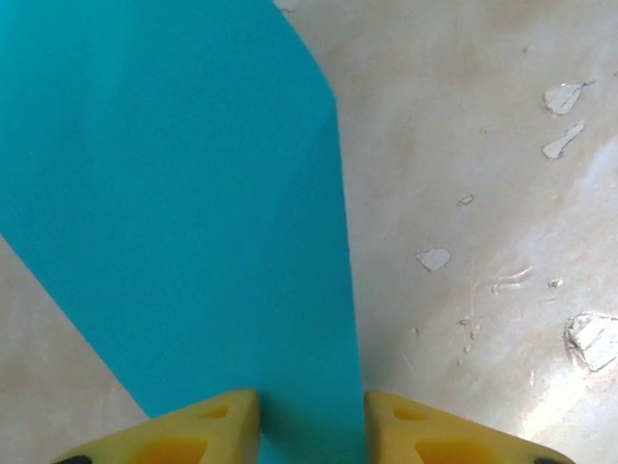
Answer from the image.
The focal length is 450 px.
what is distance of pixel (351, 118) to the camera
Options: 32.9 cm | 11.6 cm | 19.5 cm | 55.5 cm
11.6 cm
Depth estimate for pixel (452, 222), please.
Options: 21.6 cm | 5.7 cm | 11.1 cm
11.1 cm
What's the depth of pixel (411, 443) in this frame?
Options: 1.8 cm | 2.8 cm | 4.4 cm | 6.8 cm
6.8 cm
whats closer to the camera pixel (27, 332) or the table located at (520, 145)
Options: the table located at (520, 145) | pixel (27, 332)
the table located at (520, 145)
